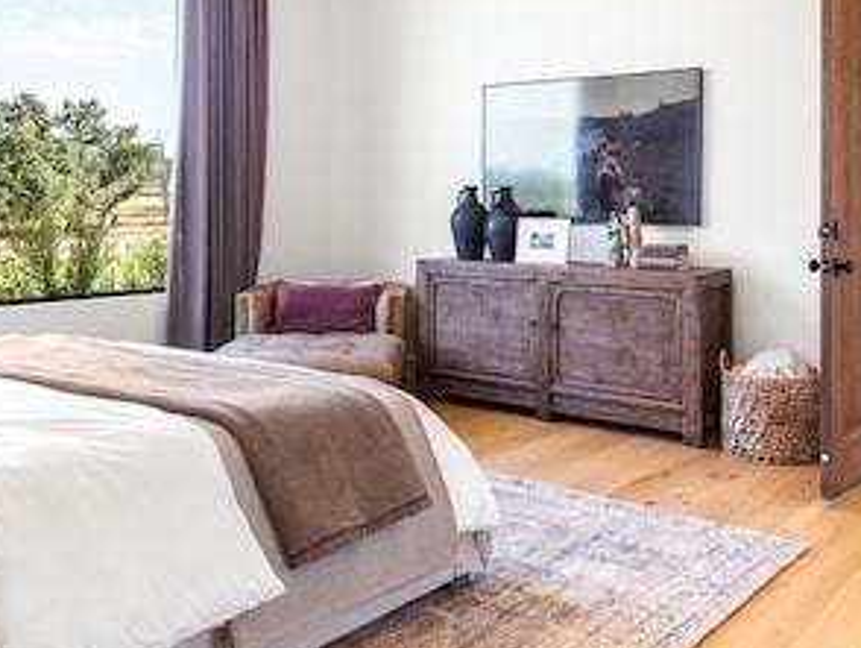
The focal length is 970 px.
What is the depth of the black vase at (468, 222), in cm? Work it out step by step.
Edges: (470, 184), (465, 261)
Actual span ≈ 39.2 cm
Apparent span = √((470 - 465)² + (261 - 184)²) = 77 px
Distance from the camera = focal length × actual span / apparent span = 970 × 39.2 / 77 = 493.8 cm
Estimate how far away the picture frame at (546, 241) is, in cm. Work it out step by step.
Edges: (515, 241), (570, 241)
Actual span ≈ 27.5 cm
Apparent span = 570 - 515 = 55 px
Distance from the camera = focal length × actual span / apparent span = 970 × 27.5 / 55 = 485.0 cm
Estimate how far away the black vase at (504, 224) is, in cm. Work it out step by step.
Edges: (506, 185), (497, 262)
Actual span ≈ 38.9 cm
Apparent span = √((506 - 497)² + (262 - 185)²) = 78 px
Distance from the camera = focal length × actual span / apparent span = 970 × 38.9 / 78 = 483.8 cm
